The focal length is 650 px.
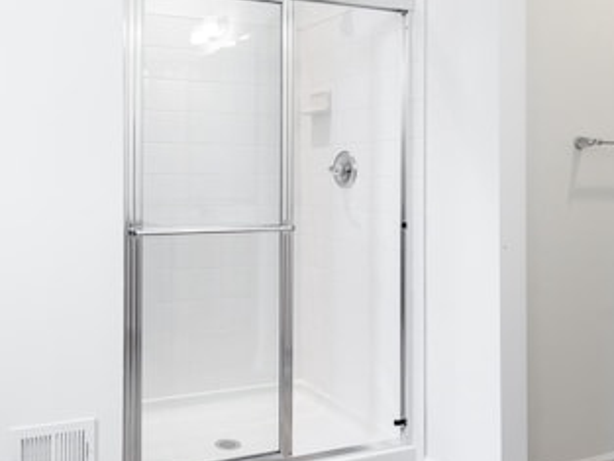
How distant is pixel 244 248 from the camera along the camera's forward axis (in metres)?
3.01

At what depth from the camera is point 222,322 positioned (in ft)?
10.2

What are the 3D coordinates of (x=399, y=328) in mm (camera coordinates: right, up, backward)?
(375, -418, -2854)

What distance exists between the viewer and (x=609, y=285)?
2.92m

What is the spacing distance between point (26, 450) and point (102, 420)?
9.9 inches

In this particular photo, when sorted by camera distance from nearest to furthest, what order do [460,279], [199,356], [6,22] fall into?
1. [6,22]
2. [460,279]
3. [199,356]

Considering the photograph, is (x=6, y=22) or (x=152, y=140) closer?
(x=6, y=22)

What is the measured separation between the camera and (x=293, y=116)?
2676mm

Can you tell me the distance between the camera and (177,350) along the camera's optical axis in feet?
9.96

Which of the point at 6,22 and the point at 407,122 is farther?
the point at 407,122

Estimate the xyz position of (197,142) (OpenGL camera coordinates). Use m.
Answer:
(-0.49, 0.39, -2.84)

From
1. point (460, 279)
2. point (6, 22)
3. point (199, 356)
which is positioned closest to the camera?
point (6, 22)

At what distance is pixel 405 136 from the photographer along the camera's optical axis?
282 centimetres

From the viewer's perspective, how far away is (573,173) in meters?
2.79

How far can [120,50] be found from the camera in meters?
2.00

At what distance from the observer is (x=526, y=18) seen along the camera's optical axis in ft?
8.41

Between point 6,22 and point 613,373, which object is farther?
point 613,373

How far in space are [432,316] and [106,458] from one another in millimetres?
1405

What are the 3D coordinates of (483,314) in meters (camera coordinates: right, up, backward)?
(0.62, -0.31, -2.49)

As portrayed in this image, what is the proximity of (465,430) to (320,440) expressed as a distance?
61 centimetres

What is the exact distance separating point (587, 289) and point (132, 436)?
1.90 meters

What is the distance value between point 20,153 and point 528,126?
1.87 meters

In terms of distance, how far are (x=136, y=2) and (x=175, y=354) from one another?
63.8 inches
